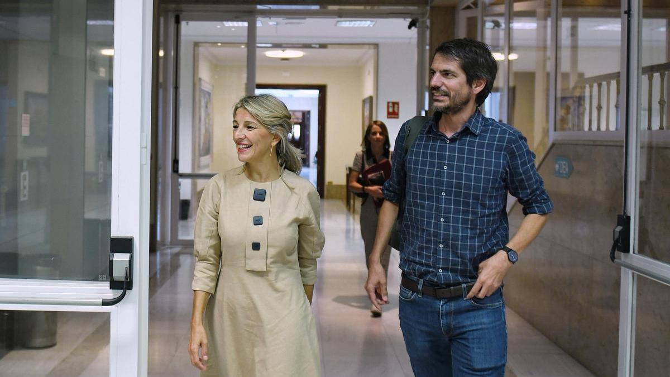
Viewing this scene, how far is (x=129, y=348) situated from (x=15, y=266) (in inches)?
16.2

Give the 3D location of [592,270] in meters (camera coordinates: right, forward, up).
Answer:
(1.59, 4.59, -0.50)

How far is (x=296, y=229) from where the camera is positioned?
2430 millimetres

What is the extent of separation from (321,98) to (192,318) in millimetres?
15802

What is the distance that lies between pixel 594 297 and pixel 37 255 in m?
3.44

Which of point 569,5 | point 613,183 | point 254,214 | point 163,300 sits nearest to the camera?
point 254,214

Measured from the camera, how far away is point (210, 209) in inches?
94.4

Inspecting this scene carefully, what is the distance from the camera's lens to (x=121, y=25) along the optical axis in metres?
2.12

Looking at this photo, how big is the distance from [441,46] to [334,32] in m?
10.8

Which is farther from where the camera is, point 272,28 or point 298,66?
point 298,66

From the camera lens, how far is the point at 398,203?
2572 mm

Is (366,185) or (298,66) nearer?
(366,185)

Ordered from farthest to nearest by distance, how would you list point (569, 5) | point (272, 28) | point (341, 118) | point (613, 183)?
point (341, 118) → point (272, 28) → point (569, 5) → point (613, 183)

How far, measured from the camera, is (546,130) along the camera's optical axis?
5637 millimetres

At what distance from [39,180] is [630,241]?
2089 millimetres

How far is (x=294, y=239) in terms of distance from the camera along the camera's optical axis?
2420mm

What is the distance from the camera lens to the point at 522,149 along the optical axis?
2299 mm

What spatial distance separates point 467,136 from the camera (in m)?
2.34

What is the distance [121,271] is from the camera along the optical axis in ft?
6.98

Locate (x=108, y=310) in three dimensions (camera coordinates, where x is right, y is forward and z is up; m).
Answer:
(-0.66, 2.16, -0.35)

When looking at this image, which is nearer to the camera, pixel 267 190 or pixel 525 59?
pixel 267 190

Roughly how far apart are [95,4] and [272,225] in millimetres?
847

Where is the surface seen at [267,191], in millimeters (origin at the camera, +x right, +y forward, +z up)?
(-218, 2418, -11)
